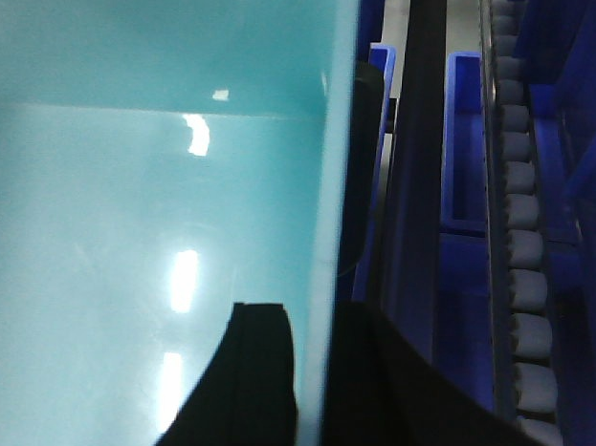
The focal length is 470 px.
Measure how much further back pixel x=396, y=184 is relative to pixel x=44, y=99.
about 15.2 centimeters
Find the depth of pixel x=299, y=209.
about 21.5 centimeters
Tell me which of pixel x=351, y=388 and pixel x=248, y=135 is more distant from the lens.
pixel x=248, y=135
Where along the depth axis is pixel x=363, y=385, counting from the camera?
about 8.3 centimeters
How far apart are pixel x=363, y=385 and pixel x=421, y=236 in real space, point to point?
about 28.3 centimeters
